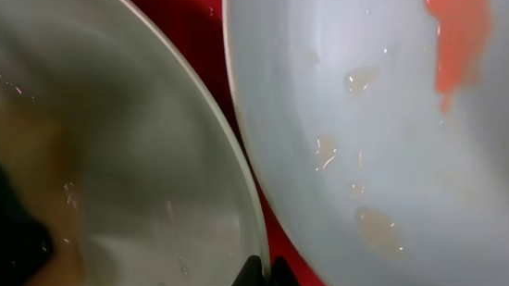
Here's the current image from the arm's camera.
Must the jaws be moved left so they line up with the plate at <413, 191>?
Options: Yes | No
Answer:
No
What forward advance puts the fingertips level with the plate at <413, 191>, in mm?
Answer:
8 mm.
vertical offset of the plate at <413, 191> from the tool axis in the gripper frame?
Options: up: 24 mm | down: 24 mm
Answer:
up: 24 mm
